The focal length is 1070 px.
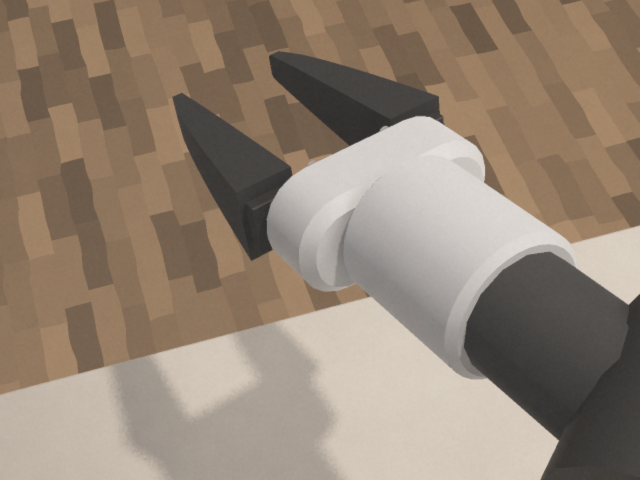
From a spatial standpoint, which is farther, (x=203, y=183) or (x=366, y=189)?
(x=203, y=183)

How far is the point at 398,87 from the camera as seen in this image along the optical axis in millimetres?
447

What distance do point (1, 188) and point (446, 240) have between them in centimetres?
131.1

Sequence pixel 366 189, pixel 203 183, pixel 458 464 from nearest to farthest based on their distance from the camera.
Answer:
pixel 366 189, pixel 458 464, pixel 203 183

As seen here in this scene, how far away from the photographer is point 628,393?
0.950 feet

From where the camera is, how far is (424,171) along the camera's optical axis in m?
0.375

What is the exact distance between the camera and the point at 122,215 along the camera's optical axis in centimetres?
152.5

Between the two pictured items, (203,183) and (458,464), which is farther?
(203,183)

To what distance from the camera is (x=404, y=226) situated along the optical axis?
0.362 metres

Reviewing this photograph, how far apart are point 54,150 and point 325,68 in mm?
1195

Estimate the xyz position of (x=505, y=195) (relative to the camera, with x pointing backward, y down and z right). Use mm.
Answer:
(-1541, -64, 267)

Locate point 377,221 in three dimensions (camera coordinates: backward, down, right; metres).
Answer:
(-0.370, -0.006, 0.020)

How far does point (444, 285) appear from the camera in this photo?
1.127 feet

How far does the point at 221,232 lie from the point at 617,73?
2.240 ft

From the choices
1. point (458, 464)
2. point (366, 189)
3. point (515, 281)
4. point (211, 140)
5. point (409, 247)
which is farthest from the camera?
point (458, 464)

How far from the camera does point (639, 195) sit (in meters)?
1.539

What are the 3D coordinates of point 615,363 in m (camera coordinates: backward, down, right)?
(-0.304, 0.035, 0.084)

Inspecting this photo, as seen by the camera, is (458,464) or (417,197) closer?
(417,197)

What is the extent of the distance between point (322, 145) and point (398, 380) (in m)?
1.032

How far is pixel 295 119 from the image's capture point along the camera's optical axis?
64.31 inches

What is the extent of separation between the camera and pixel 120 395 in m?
0.589

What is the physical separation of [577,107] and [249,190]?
1.323 metres

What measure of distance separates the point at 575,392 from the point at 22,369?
116.7cm
